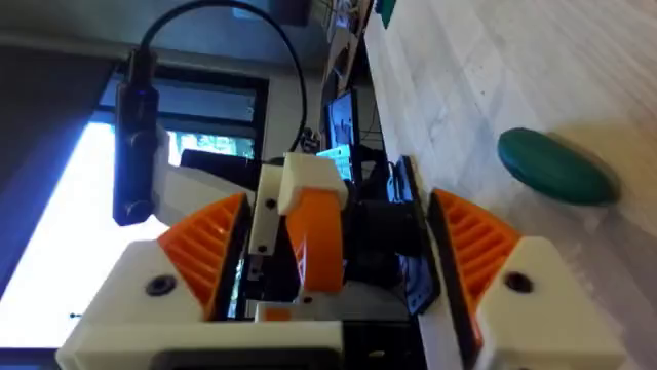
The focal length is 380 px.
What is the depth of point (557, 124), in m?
0.251
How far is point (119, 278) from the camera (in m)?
0.116
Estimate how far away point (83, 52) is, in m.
3.114
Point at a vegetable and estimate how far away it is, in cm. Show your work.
Pixel: (557, 164)
Endpoints: (498, 141), (616, 200)
Apparent size = √((616 − 498)² + (200 − 141)²) = 132 px
Actual size ≈ 8.1 cm
Depth = focal length × actual size / apparent size = 380 × 8.1 / 132 = 23.3 cm
